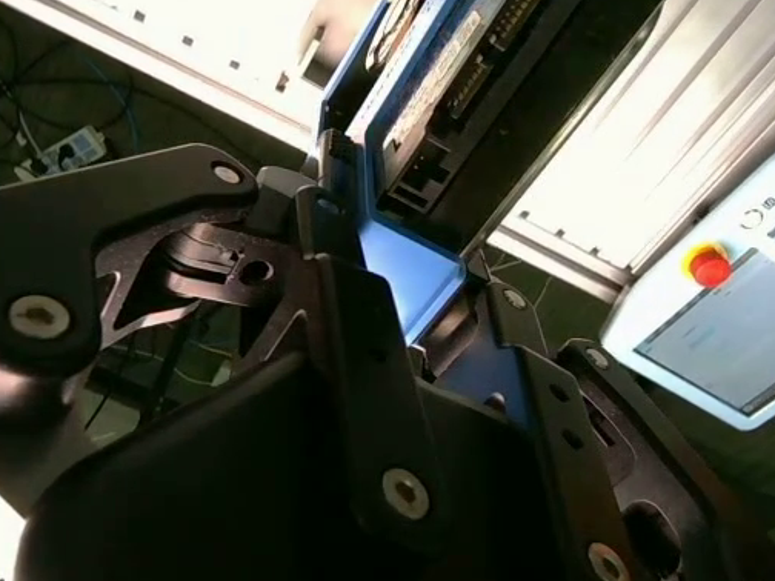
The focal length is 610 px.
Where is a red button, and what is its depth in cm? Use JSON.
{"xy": [709, 266], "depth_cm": 49.9}
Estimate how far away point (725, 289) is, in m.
0.531
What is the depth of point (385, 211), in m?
0.138
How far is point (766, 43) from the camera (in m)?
0.458
